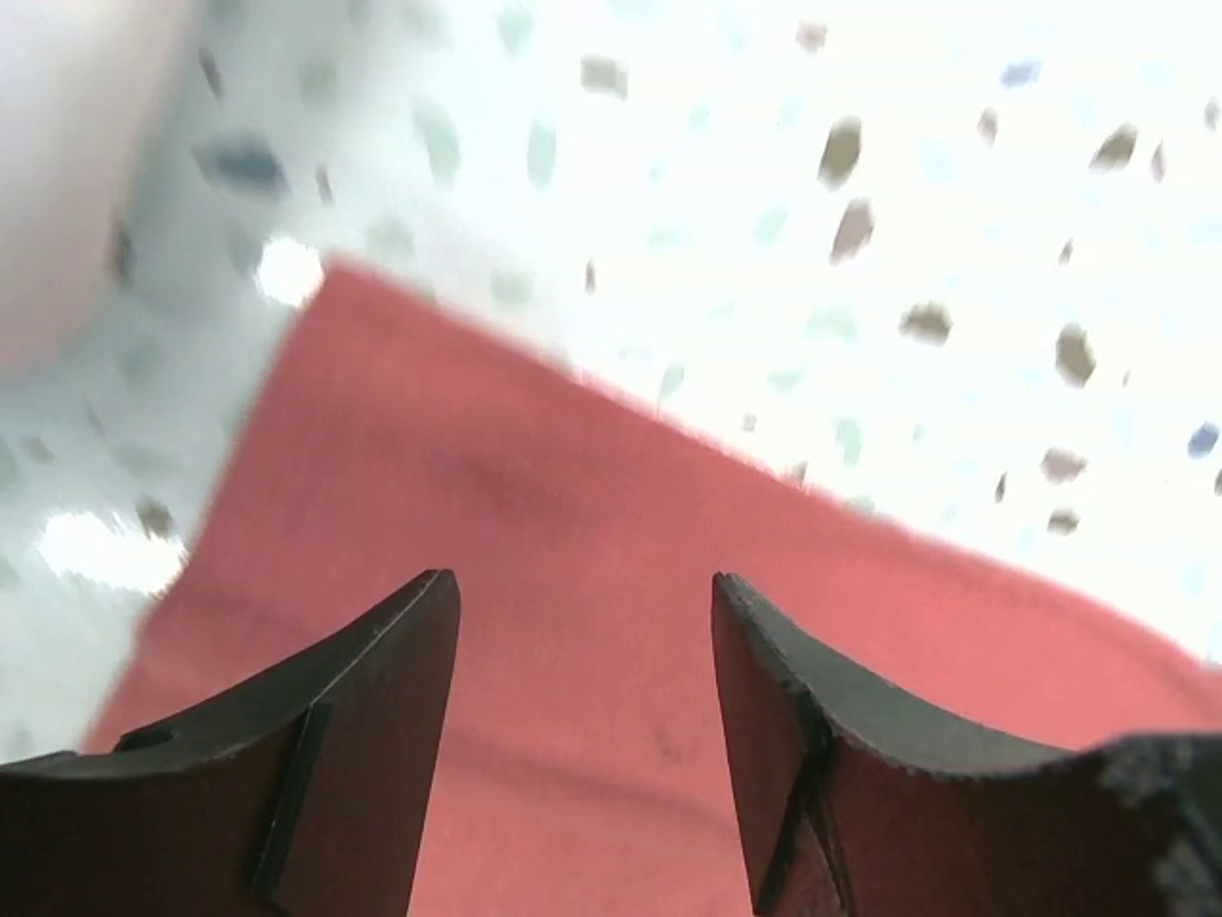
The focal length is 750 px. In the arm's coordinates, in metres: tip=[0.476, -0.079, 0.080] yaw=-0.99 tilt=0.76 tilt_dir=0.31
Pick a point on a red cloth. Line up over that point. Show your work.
Red cloth: at (409, 444)
Where the gripper would land: (533, 524)
Offset right in the picture ≈ -0.034 m
Offset up in the picture ≈ 0.023 m
Picture right, in the arm's axes = (cos(yaw), sin(yaw)) = (cos(-0.99), sin(-0.99)) = (0.549, -0.836)
Picture up, in the arm's axes = (-sin(yaw), cos(yaw)) = (0.836, 0.549)
Move = offset right × picture right + offset up × picture up = -0.034 × (0.549, -0.836) + 0.023 × (0.836, 0.549) = (0.001, 0.041) m
Target = tip + move = (0.476, -0.079) + (0.001, 0.041) = (0.477, -0.038) m
Length of the move = √(0.001² + 0.041²) = 0.041 m
Lined up already (within 0.02 m)? 0.041 ≥ 0.02, so no
